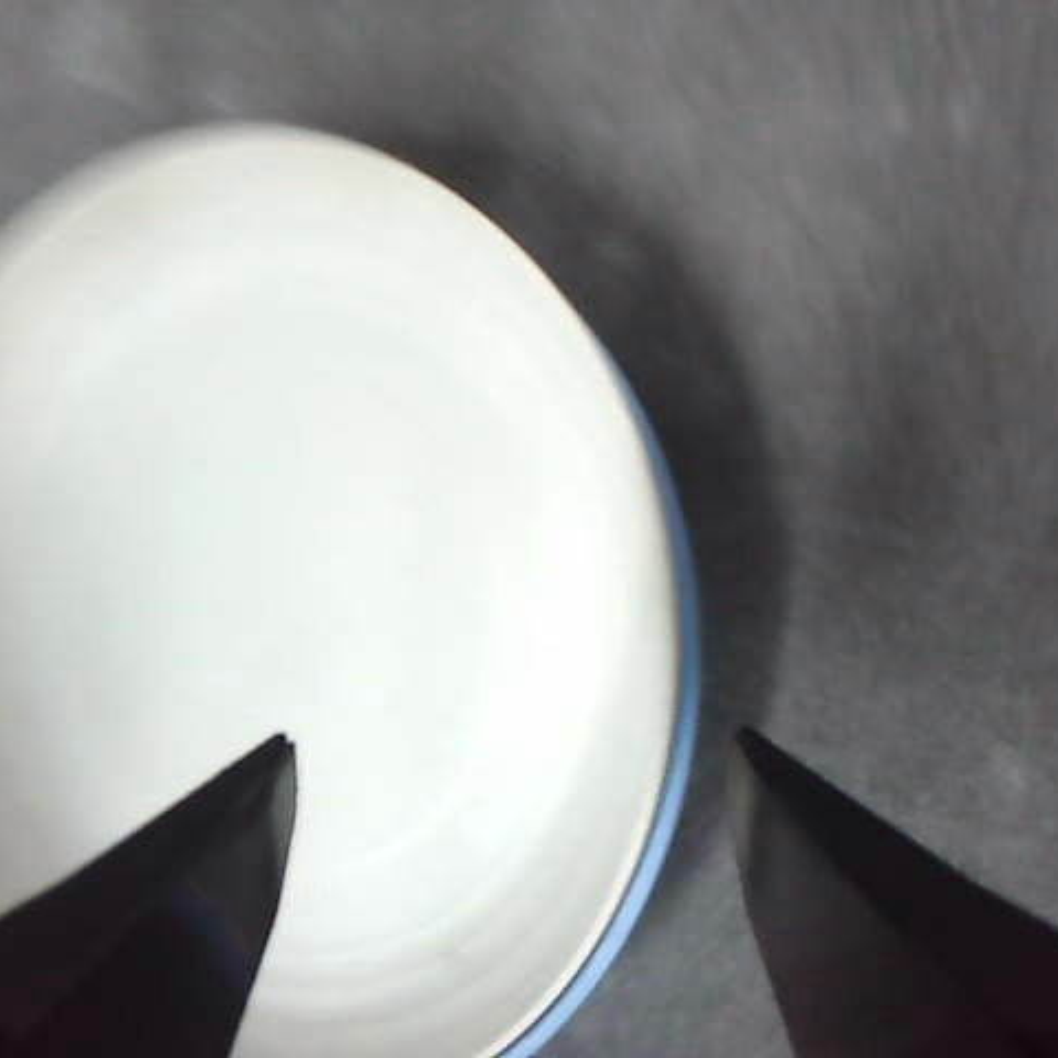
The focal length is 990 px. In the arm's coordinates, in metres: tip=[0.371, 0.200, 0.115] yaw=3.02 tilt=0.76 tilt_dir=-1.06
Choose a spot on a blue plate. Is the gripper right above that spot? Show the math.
Blue plate: at (677, 664)
Where the gripper would land: (663, 761)
Gap right in the image ≈ 0.004 m
Gap up in the image ≈ 0.016 m
Image right, in the arm's axes = (cos(yaw), sin(yaw)) = (cos(3.02), sin(3.02)) = (-0.993, 0.121)
Image up, in the arm's axes = (-sin(yaw), cos(yaw)) = (-0.121, -0.993)
Move = gap right × image right + gap up × image up = 0.004 × (-0.993, 0.121) + 0.016 × (-0.121, -0.993) = (-0.006, -0.015) m
New position = tip + move = (0.371, 0.200) + (-0.006, -0.015) = (0.365, 0.185) m
Length of the move = √((-0.006)² + (-0.015)²) = 0.016 m
Lined up (within 0.02 m)? 0.016 < 0.02, so yes
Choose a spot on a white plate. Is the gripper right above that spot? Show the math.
White plate: at (250, 574)
Where the gripper would land: (663, 761)
Gap right in the image ≈ -0.105 m
Gap up in the image ≈ 0.042 m
Image right, in the arm's axes = (cos(yaw), sin(yaw)) = (cos(3.02), sin(3.02)) = (-0.993, 0.121)
Image up, in the arm's axes = (-sin(yaw), cos(yaw)) = (-0.121, -0.993)
Move = gap right × image right + gap up × image up = -0.105 × (-0.993, 0.121) + 0.042 × (-0.121, -0.993) = (0.099, -0.054) m
New position = tip + move = (0.371, 0.200) + (0.099, -0.054) = (0.470, 0.146) m
Length of the move = √(0.099² + (-0.054)²) = 0.113 m
Lined up (within 0.02 m)? 0.113 ≥ 0.02, so no
